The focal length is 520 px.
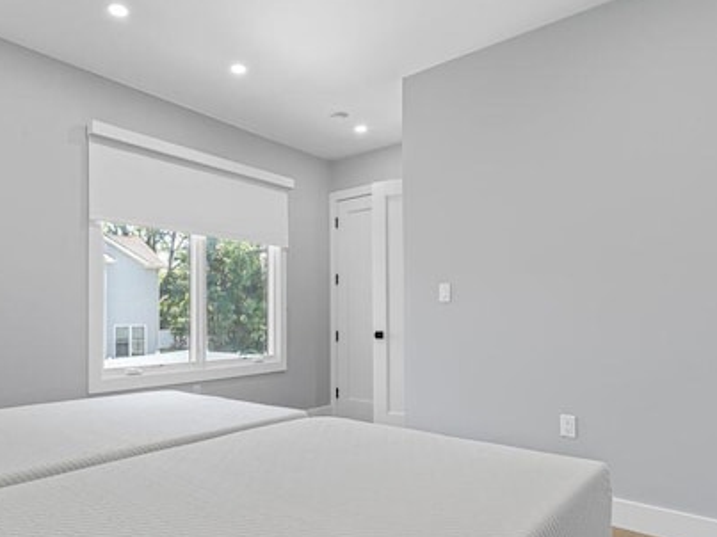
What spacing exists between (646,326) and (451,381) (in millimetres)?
1034

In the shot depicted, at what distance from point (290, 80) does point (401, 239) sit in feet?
4.55

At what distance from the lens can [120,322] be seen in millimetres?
3299

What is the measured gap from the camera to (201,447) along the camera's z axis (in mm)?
1220

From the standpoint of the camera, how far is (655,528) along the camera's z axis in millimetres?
2503

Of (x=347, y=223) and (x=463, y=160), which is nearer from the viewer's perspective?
(x=463, y=160)

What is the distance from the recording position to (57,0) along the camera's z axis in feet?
8.05

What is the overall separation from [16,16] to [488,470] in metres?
2.99

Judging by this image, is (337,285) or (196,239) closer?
(196,239)

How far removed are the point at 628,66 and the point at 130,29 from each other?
98.6 inches

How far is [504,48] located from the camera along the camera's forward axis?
10.3 ft

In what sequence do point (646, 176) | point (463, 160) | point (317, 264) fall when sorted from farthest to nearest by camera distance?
point (317, 264), point (463, 160), point (646, 176)

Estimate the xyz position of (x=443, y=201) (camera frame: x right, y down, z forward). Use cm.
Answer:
(49, -39, 328)

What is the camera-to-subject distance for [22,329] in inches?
104

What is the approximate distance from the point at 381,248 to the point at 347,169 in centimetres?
127

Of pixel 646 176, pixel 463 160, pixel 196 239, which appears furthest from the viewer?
pixel 196 239

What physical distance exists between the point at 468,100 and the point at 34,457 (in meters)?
2.92

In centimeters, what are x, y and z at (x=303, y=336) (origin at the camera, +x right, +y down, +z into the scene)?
(-52, 64, 472)

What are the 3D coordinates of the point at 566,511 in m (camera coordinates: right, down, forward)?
(0.37, 0.44, 0.97)

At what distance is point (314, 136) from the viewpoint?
450cm

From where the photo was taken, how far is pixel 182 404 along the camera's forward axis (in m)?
1.77

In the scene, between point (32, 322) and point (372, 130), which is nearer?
point (32, 322)

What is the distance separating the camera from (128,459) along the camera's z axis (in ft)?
3.63
